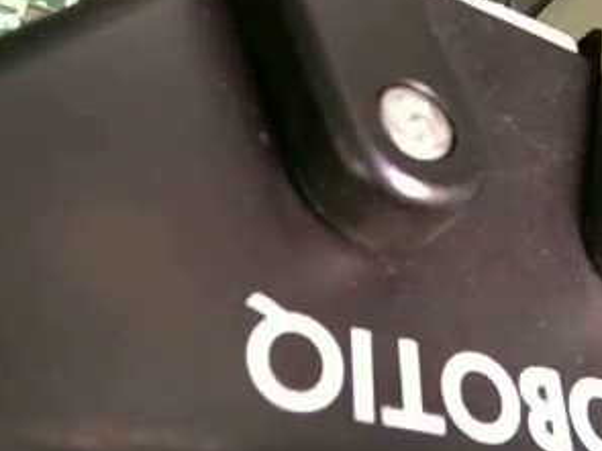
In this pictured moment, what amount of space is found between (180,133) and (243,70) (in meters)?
0.010

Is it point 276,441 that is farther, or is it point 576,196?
point 576,196

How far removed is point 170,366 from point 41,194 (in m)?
0.016

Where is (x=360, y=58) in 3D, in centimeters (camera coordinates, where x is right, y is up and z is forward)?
(0.5, 1.5, 7.0)

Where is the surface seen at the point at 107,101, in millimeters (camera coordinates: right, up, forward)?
(-16, 10, 68)

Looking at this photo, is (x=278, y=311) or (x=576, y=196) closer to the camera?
(x=278, y=311)

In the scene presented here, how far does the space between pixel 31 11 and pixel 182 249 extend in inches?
5.54

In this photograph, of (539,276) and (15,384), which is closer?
(15,384)

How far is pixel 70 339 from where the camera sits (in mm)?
57

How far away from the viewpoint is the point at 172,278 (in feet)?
0.205

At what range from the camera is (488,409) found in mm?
68

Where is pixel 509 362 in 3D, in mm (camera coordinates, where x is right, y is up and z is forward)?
(18, -12, 71)

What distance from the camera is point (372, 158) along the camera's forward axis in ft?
0.210

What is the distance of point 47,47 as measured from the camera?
69 millimetres

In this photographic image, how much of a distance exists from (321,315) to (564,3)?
78mm

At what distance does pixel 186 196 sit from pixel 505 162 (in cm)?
3.5

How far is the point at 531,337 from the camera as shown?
0.240 ft

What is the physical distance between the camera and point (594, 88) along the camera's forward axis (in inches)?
3.81

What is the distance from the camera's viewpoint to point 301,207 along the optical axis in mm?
70

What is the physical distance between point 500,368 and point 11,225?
4.1cm

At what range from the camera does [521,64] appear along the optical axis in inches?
3.65
